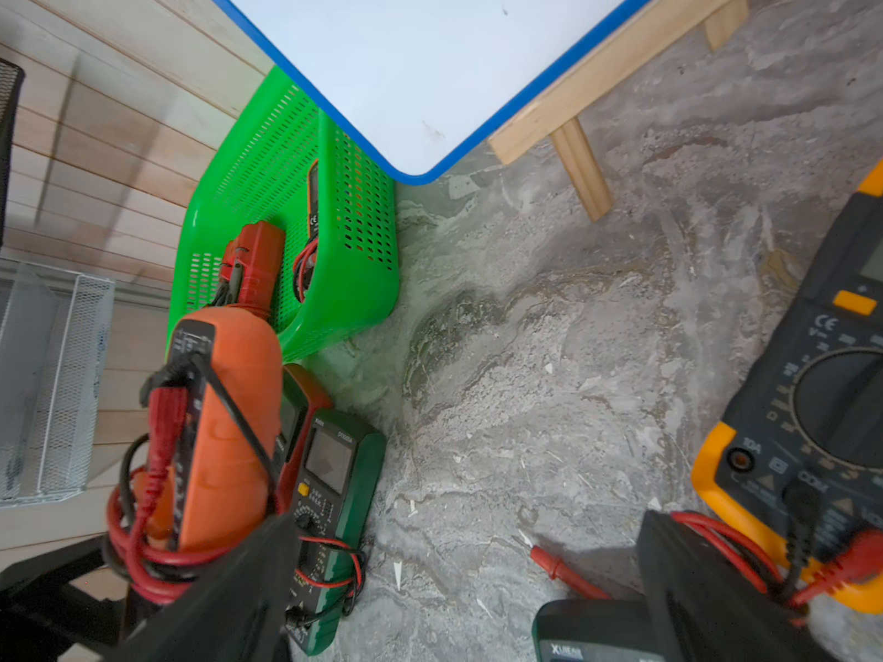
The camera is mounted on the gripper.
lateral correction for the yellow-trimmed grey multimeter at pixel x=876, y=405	Right by 13.5cm
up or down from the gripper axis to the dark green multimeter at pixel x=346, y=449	Down
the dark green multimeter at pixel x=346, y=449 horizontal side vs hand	Left
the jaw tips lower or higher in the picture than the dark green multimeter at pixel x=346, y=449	Lower
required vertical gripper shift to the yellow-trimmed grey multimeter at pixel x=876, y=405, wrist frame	Up by 1.1cm
